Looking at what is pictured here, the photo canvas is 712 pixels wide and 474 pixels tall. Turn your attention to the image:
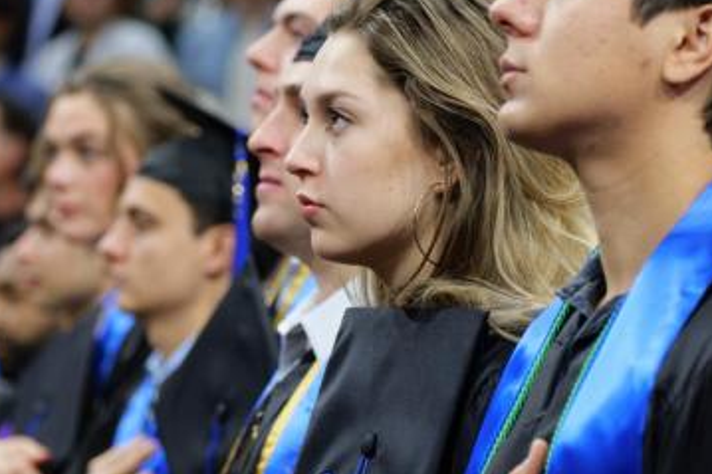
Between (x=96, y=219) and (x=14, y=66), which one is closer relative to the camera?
(x=96, y=219)

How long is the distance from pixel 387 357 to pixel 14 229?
294 inches

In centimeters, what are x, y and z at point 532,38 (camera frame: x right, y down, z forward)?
(25, -28, 680)

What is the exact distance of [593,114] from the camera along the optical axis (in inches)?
261

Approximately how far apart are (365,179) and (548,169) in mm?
420

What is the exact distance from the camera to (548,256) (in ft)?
26.5

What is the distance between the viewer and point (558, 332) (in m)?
6.96

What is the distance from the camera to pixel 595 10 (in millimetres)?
6693

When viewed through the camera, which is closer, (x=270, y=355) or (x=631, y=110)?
(x=631, y=110)

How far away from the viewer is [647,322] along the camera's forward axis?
248 inches

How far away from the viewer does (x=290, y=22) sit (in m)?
9.74

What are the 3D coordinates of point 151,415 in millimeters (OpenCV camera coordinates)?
(-436, 381, 10332)

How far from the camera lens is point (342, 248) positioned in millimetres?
7904

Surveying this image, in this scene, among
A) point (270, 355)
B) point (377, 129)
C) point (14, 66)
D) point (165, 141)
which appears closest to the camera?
point (377, 129)

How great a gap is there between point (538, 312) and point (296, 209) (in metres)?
1.32

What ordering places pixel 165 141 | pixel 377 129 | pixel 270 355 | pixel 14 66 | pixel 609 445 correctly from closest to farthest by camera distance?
pixel 609 445, pixel 377 129, pixel 270 355, pixel 165 141, pixel 14 66

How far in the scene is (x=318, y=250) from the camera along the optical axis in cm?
797

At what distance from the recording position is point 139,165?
10923 mm

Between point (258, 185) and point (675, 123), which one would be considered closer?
point (675, 123)

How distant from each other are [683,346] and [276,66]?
144 inches

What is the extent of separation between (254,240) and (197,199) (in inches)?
6.0

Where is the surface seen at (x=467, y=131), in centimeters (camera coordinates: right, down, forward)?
(18, -17, 800)

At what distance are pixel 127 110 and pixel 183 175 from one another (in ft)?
4.01
